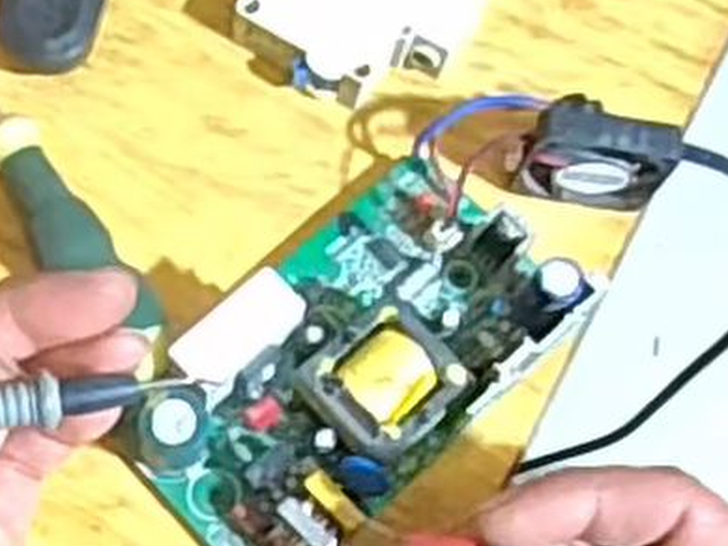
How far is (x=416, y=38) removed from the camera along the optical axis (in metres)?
0.42

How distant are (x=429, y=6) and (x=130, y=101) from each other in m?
0.09

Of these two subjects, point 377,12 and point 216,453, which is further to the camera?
point 377,12

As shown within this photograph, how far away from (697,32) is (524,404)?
136 mm

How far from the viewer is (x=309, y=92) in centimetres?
42.0

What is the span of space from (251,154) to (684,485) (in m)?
0.16

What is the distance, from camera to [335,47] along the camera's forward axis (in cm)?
41.0

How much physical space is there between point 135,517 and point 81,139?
111 millimetres

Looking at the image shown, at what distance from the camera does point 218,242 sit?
0.40 meters

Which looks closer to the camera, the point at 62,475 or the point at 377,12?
the point at 62,475

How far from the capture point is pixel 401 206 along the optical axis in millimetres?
404

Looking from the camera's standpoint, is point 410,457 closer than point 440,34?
Yes

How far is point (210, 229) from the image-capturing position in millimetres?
402

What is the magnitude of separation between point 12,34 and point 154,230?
7.0 cm

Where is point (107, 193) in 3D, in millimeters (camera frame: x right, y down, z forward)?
(-74, -23, 398)

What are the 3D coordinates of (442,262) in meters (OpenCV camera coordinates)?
(0.022, -0.003, 0.399)

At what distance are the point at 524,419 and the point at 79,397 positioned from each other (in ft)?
0.45

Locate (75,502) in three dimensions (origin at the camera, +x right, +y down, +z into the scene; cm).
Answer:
(-7.8, 6.2, 36.8)

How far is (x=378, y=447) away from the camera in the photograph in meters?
0.36

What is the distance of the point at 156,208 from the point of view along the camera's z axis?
400mm

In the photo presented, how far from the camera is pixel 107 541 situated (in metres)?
0.37
